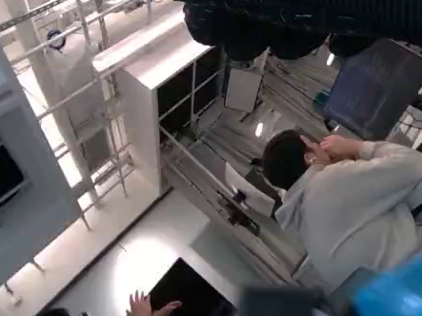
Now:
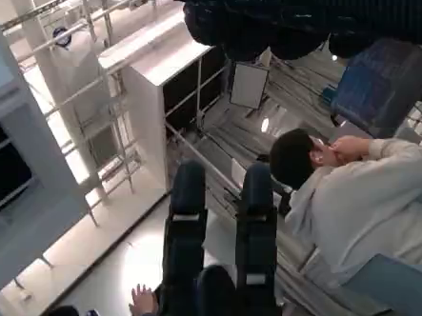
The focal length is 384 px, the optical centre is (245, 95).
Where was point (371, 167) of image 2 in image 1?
[361, 167]
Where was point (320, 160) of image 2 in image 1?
[313, 161]
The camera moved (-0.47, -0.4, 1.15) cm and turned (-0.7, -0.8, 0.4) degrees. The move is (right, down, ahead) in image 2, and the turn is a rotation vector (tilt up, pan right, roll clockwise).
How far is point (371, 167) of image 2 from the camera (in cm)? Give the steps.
Match in image 1: (361, 167)
Lens distortion: small
Without the rotation = (361, 167) rotated by (0.7, 0.8, -0.4) degrees = (367, 162)
Parallax in y = 162 − 167 = -5 px, too small to triangulate
Depth ≈ 105.9 cm
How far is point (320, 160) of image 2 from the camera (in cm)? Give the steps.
Match in image 1: (313, 161)
Lens distortion: small
Without the rotation = (313, 161) rotated by (0.7, 0.8, -0.4) degrees = (319, 156)
Parallax in y = 156 − 160 = -4 px, too small to triangulate
Depth ≈ 122.3 cm
